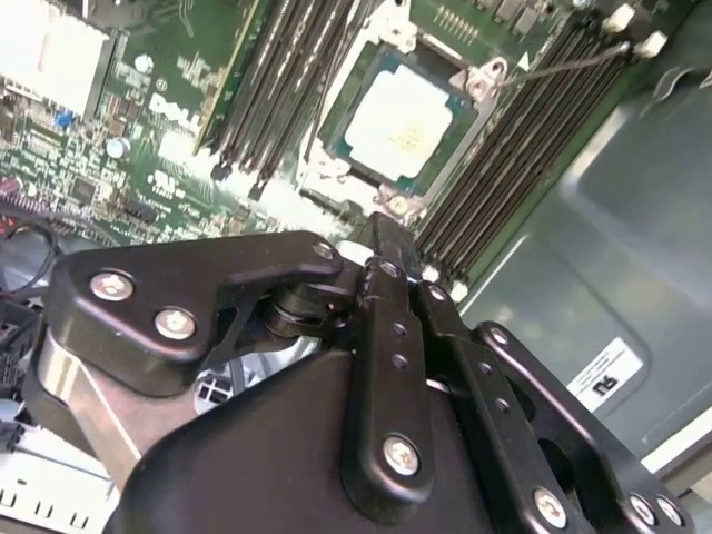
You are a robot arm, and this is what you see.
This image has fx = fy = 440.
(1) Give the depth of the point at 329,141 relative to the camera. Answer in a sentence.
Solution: The distance from the camera to the point at 329,141 is 22.7 centimetres.
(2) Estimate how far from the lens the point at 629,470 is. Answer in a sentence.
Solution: Relative to the camera, the point at 629,470 sits at a depth of 8.9 centimetres.
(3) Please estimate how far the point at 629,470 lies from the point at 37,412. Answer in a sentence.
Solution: A string stretched from the point at 629,470 to the point at 37,412 would measure 11.4 centimetres.
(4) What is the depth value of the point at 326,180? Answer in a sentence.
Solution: The scene depth at the point at 326,180 is 23.4 centimetres.
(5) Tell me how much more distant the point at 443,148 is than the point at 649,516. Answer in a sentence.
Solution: From the camera, the point at 443,148 is more distant than the point at 649,516 by 15.1 centimetres.
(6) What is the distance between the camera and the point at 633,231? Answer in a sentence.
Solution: The distance between the camera and the point at 633,231 comes out to 18.0 centimetres.
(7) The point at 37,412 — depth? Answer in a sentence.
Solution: Seen from the camera, the point at 37,412 lies at a depth of 7.7 centimetres.
